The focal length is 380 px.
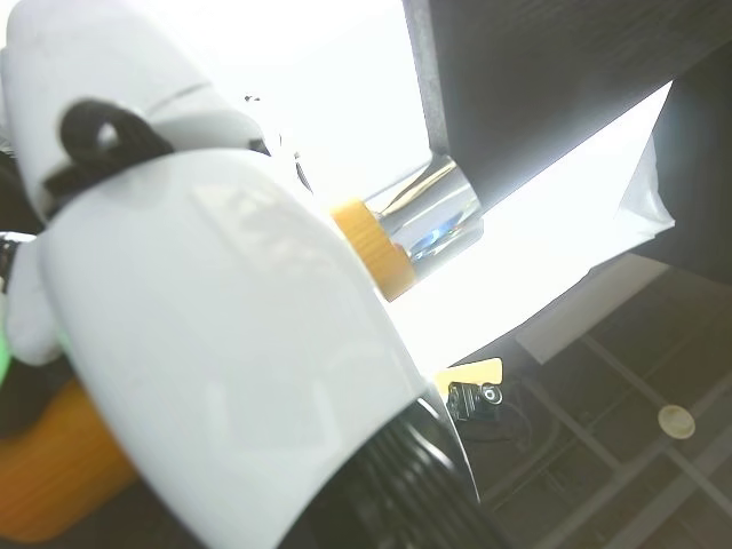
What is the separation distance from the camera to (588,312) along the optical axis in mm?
2035

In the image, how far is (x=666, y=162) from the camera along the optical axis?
56.2 centimetres

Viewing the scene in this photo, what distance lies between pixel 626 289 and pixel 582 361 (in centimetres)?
45.9

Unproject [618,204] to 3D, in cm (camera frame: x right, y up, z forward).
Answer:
(37.3, 16.3, 58.2)

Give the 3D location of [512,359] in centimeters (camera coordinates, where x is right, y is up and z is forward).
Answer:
(75.2, -29.5, 215.2)

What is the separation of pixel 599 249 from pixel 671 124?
0.705 feet

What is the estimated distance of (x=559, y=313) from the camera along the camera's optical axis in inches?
81.17

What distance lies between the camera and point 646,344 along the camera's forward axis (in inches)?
80.91

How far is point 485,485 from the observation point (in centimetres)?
197.6

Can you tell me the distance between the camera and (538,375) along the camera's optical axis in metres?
2.145

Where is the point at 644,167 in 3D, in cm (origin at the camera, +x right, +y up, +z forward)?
(39.4, 20.9, 54.9)

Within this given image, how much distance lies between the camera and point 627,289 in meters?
2.034

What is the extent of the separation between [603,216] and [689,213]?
0.201m

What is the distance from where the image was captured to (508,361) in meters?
2.156

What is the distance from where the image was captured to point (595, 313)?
79.86 inches
